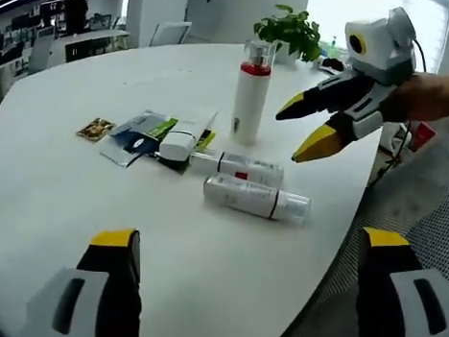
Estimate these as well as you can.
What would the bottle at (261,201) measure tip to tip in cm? 12.4 centimeters
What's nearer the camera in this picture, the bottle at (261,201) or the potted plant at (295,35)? the bottle
